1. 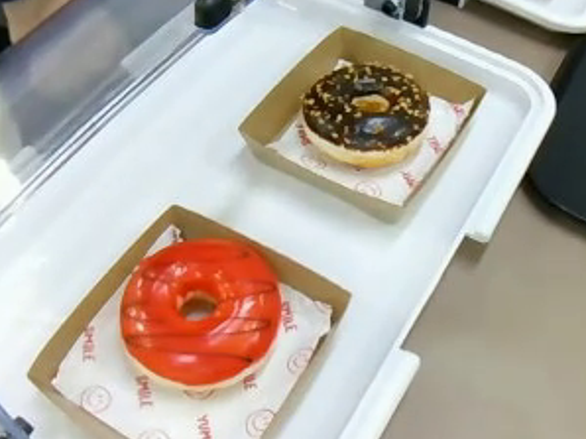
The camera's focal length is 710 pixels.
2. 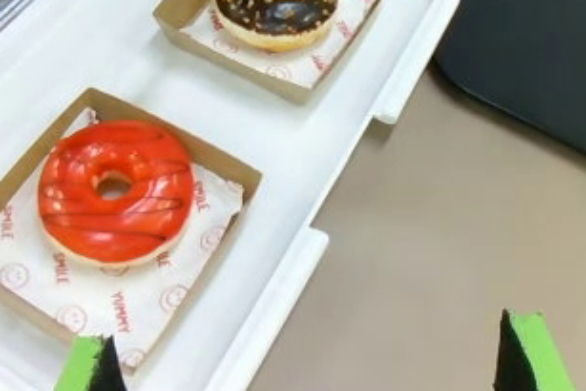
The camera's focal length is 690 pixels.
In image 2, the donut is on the left.
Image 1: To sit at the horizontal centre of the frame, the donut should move right.
